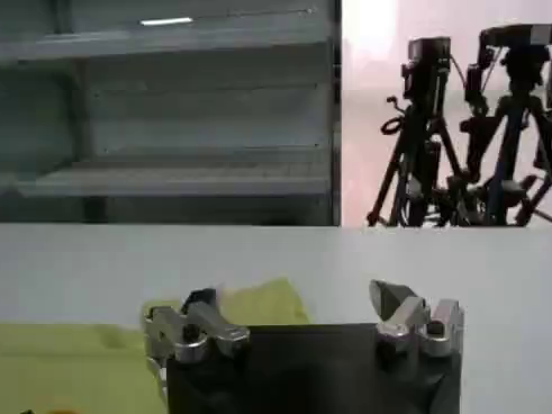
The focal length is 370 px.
**Question:** Which is further off, the point at 454,158 or the point at 14,230? Reply in plain English.
**Answer:** The point at 454,158 sits farther back.

**Question:** From where the camera sits, does the point at 281,106 lie nearer than the point at 413,44? True or false?
**Answer:** False.

**Question:** Seen from the camera, which is farther off, the point at 537,343 or the point at 532,285? Reply in plain English.
**Answer:** My answer is the point at 532,285.

**Question:** The point at 87,306: less than 0.61 meters from camera? True or false?
**Answer:** True.

**Question:** Could you work out the distance between the point at 14,230 and the point at 413,44 in meters? Reply in plain English.
**Answer:** It's about 0.972 meters.

**Question:** The point at 537,343 is how far from the point at 454,158 in meters? Reply in plain English.
**Answer:** approx 0.847 meters

